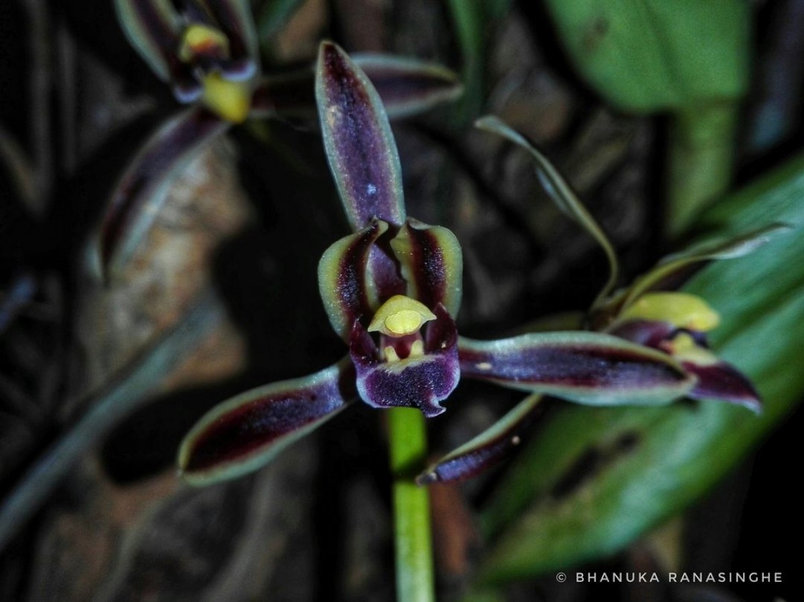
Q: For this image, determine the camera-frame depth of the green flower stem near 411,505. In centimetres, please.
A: roughly 9.7 centimetres
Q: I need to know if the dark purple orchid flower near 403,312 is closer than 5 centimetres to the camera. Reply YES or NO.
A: NO
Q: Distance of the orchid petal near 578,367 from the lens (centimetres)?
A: roughly 10.0 centimetres
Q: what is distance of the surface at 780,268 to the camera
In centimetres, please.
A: roughly 10.9 centimetres
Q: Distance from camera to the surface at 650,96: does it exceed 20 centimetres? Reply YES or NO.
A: NO
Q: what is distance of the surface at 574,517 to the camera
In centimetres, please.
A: roughly 11.8 centimetres
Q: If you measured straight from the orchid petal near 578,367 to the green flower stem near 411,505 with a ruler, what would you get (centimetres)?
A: roughly 1.8 centimetres
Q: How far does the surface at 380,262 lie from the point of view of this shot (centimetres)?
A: roughly 9.8 centimetres
